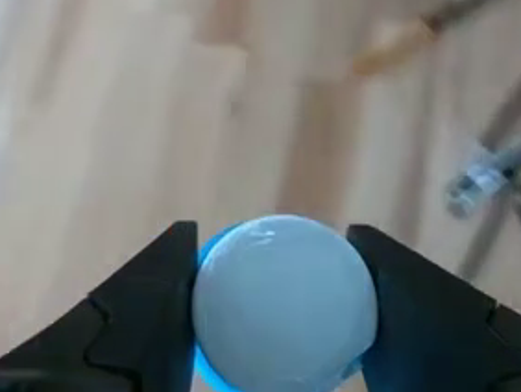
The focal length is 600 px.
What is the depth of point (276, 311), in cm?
8.5
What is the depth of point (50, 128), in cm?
42.3
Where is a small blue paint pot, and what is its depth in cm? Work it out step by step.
Location: (281, 311)
Opposite edges: (193, 312), (377, 312)
Span in pixels = 377 - 193 = 184 px
Real span ≈ 2.7 cm
Depth = focal length · real span / span in pixels = 600 · 2.7 / 184 = 8.8 cm
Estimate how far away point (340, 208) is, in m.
0.363
